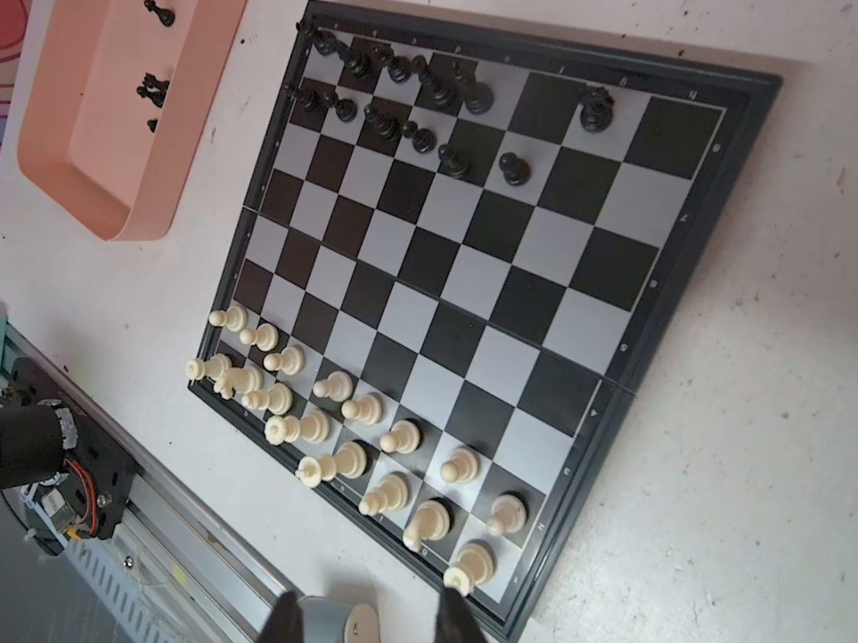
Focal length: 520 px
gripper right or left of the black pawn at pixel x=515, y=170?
left

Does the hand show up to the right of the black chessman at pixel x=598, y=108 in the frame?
nope

